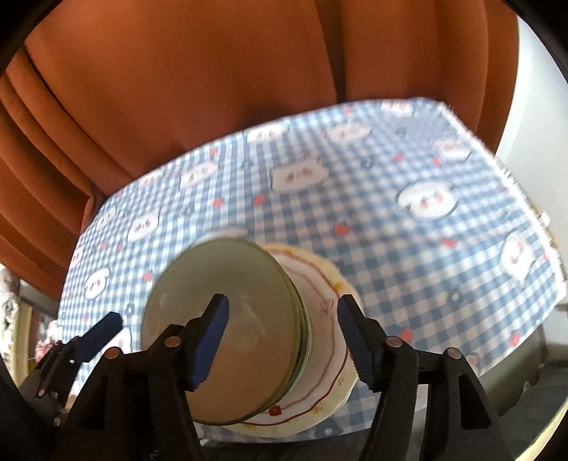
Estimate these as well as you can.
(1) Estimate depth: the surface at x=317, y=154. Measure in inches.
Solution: 15 in
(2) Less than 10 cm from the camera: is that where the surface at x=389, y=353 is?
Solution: Yes
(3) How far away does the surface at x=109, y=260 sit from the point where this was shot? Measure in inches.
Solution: 15 in
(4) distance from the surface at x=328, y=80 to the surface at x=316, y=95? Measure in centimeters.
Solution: 5 cm
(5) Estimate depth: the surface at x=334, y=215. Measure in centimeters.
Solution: 30 cm
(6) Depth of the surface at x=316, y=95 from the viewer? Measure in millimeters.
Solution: 418 mm
